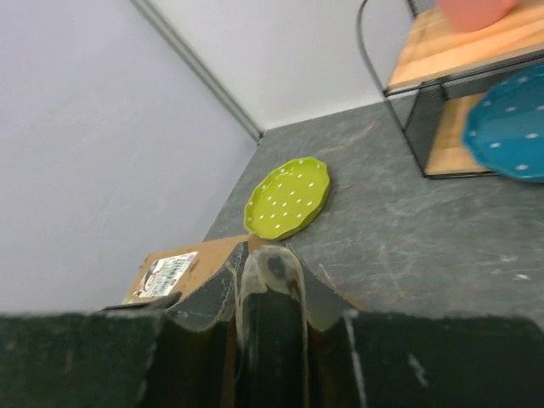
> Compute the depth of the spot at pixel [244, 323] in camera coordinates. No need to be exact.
approximately 7 centimeters
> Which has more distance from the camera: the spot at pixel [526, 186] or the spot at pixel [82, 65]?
the spot at pixel [82, 65]
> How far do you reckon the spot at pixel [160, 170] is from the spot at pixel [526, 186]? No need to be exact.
approximately 69 centimeters
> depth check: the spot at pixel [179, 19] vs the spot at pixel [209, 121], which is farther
the spot at pixel [209, 121]
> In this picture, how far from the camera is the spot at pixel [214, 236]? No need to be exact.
approximately 75 centimeters
